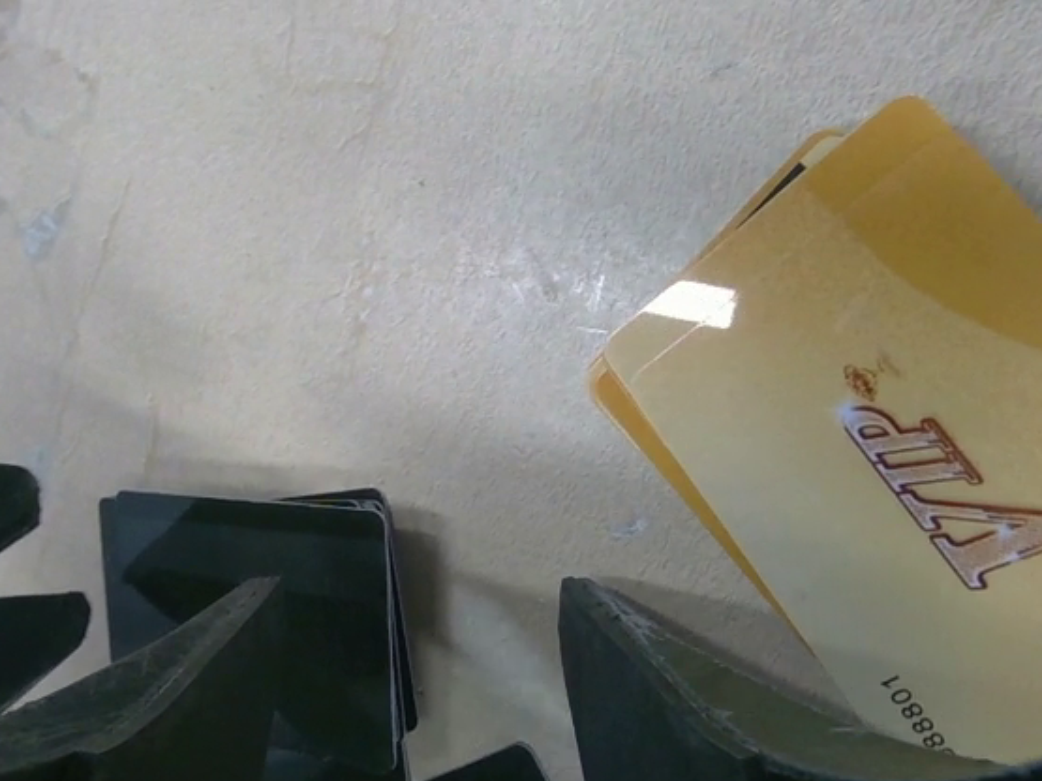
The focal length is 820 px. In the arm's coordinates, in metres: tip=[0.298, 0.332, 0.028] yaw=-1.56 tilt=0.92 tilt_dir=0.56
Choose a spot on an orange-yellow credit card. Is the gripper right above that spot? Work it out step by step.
Orange-yellow credit card: at (909, 410)
Going straight down, the gripper lands at: (476, 583)
Gap right in the picture ≈ 0.075 m
Gap up in the picture ≈ 0.036 m
Picture right, in the arm's axes = (cos(yaw), sin(yaw)) = (cos(-1.56), sin(-1.56)) = (0.011, -1.000)
Picture up, in the arm's axes = (-sin(yaw), cos(yaw)) = (1.000, 0.011)
Move = gap right * picture right + gap up * picture up = 0.075 * (0.011, -1.000) + 0.036 * (1.000, 0.011) = (0.037, -0.075) m
New position = tip + move = (0.298, 0.332) + (0.037, -0.075) = (0.335, 0.257) m
Length of the move = sqrt(0.037^2 + (-0.075)^2) = 0.084 m
Lined up (within 0.02 m)? 0.084 >= 0.02, so no
